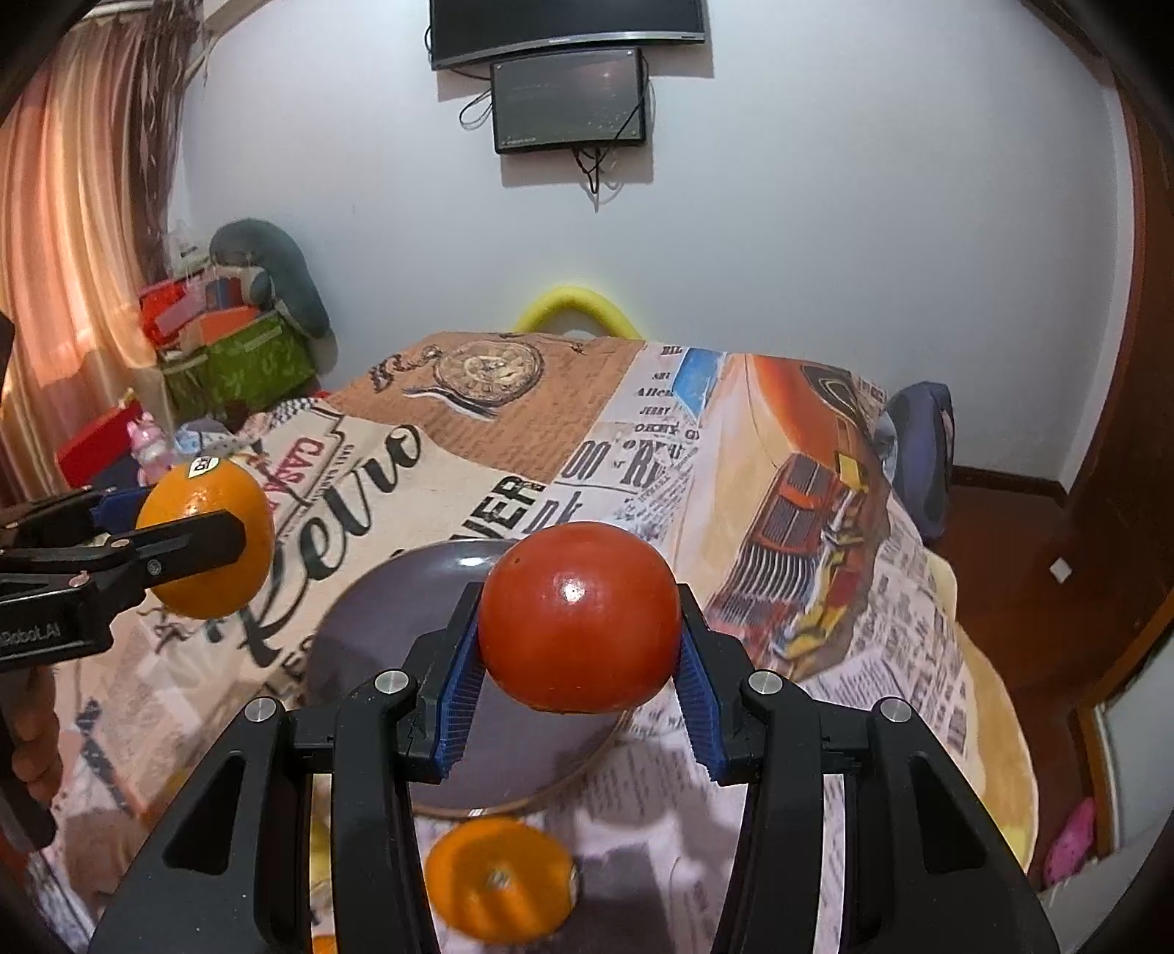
Find the real distance, not the image one, between the dark plate at pixel (412, 588) and the round red tomato at pixel (580, 617). [centimeters] about 22.9 centimeters
Width of the round red tomato at pixel (580, 617) please. [centimeters] about 4.6 centimeters
Would you say the dark plate at pixel (412, 588) or the round red tomato at pixel (580, 617) is farther from the camera? the dark plate
